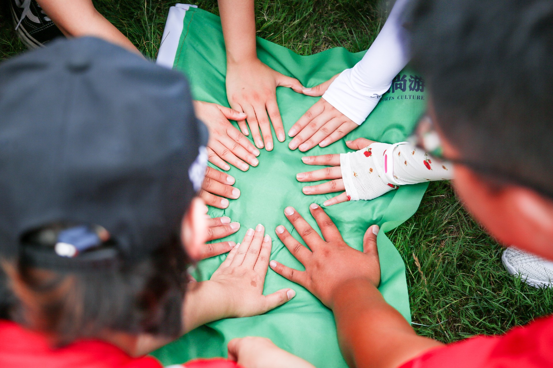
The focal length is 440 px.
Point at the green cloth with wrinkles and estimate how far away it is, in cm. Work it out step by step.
Pixel: (283, 190)
Opposite edges: (286, 49), (305, 358)
Size in pixels = √((305 - 286)² + (358 - 49)²) = 310 px
True size ≈ 54.0 cm
Depth = focal length · true size / size in pixels = 440 · 54.0 / 310 = 76.6 cm
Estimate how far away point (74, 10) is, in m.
0.714
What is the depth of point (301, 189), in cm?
77.7
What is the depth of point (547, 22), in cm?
34.0
